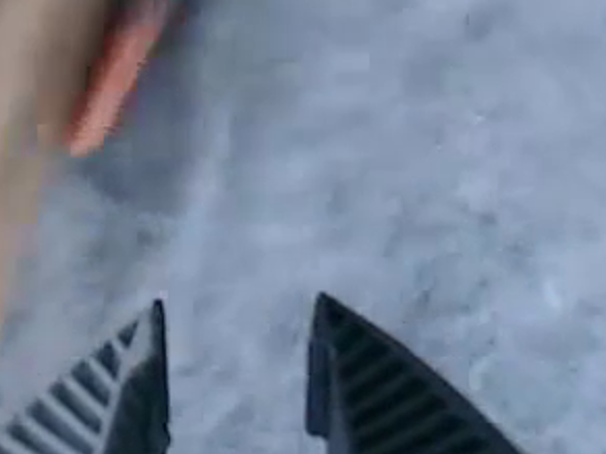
Question: Quick sanity check: pixel column 521, row 50 more than 8 cm out from the camera?
Answer: yes

Question: dist pixel column 235, row 264 to pixel column 235, row 52, in centimetres? Roughly is fine. Tell me briefly.
Answer: About 4 cm apart.

Question: Could you work out the distance between pixel column 470, row 86 and pixel column 218, row 347, in centimetres? Roughly is fine. Tell me briefly.
Answer: About 7 cm, straight-line.

Question: Pixel column 235, row 52 — depth, in centimetres? Roughly is fine. Tell me briefly.
Answer: Pixel column 235, row 52 sits about 17 cm away.

Question: What depth would a depth sensor at the camera report for pixel column 150, row 59, in centimetres? Roughly is fine. Tell me briefly.
Answer: Maybe 17 cm.

Question: From the camera, how far is pixel column 235, row 264, in centimetres? Roughly is fine. Tell me briefly.
Answer: 18 cm from the camera.

Question: Estimate how far from the lens pixel column 470, row 86 is. In centimetres, please. Roughly is fine. Tell me briefly.
Answer: It's 16 cm away.

Question: So how far is pixel column 521, row 50 from pixel column 548, row 413, in centimetres? Roughly is fine. Tell me briefly.
Answer: Roughly 7 cm in a straight line.

